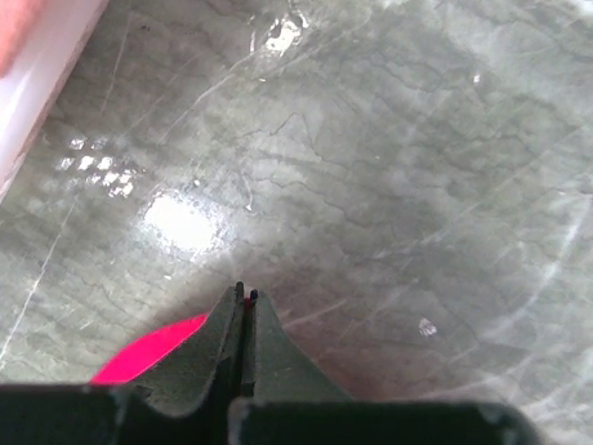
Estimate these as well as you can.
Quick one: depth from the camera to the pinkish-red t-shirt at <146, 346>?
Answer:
19.4 cm.
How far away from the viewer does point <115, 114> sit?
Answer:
17.8 cm.
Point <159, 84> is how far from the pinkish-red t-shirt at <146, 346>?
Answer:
9.9 cm.
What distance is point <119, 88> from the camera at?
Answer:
17.6 cm.
